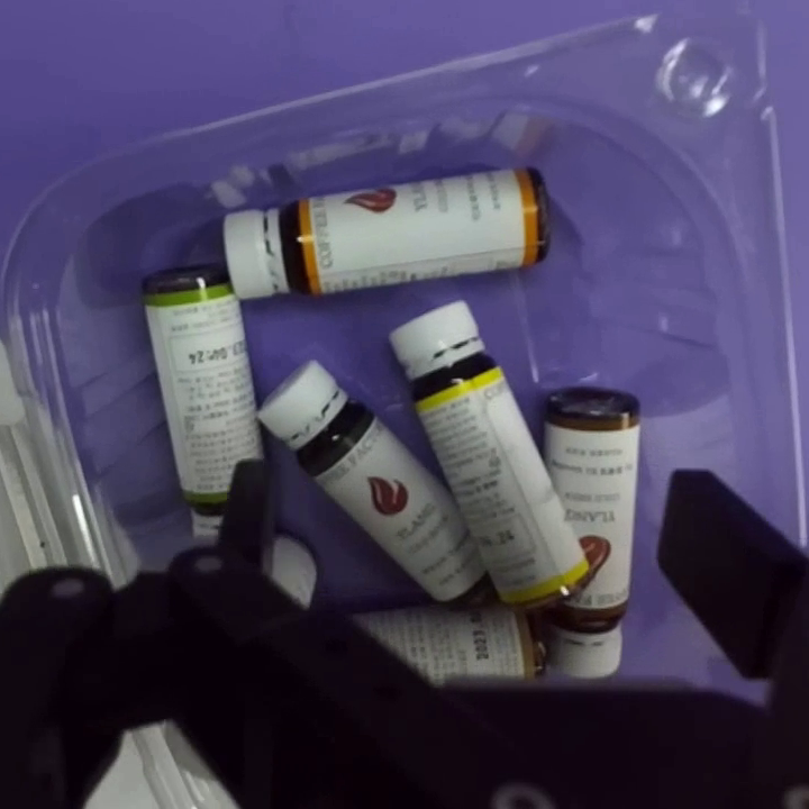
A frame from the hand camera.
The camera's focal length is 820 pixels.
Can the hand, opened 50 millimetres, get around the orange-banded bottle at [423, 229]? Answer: Yes.
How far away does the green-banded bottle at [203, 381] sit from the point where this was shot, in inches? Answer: 8.3 inches.
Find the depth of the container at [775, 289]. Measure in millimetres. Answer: 221 millimetres.
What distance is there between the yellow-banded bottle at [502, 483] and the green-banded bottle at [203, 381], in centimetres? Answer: 8.0 centimetres.
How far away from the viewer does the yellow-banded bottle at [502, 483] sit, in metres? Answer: 0.209 metres.
